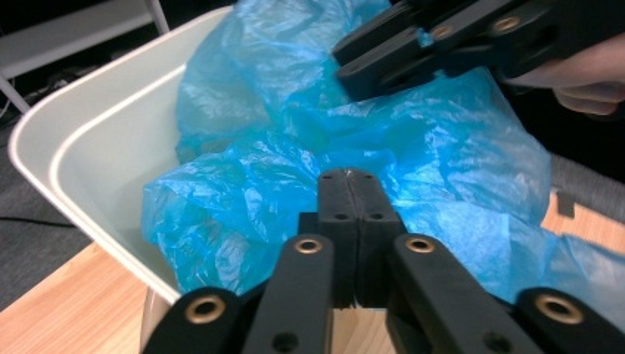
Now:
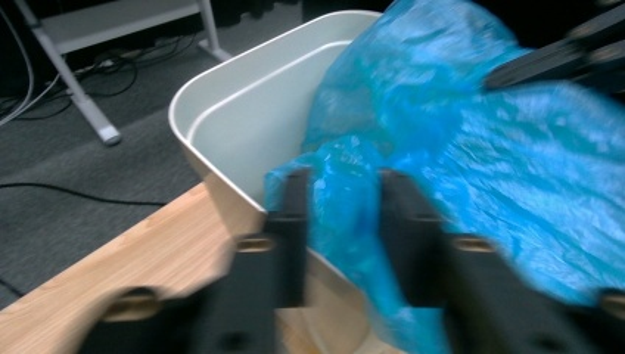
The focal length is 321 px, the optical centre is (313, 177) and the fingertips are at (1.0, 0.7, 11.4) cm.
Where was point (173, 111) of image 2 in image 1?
[15, 144]
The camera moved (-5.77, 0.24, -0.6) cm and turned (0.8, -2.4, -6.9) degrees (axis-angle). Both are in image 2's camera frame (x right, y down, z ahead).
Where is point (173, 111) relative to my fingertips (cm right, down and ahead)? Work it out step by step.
Match in image 1: (15, 144)
Lens distortion: small
With the camera's turn undone = (15, 144) rotated by (-0.8, 2.4, 6.9) degrees = (45, 116)
Parallax in x = 45 − 173 = -128 px
Pixels from centre = 45 − 313 = -268 px
Depth = (focal length × move right − pixels from centre × move ahead) / parallax = (321 × (-5.77) − (-268) × (-0.6)) / (-128) = (-1852.17 − 160.8) / (-128) = -2012.97 / (-128) = 15.7 cm
Right of the camera = (x − centre x) × depth / focal length = (173 − 313) × 15.7 / 321 = -6.8 cm
Down from the camera = (y − centre y) × depth / focal length = (111 − 177) × 15.7 / 321 = -3.2 cm
Offset = (right, down, depth) − fingertips = (-6.8, -3.2, 15.7) − (1.0, 0.7, 11.4) = (-7.8, -3.9, 4.3) cm
Between the fingers? no
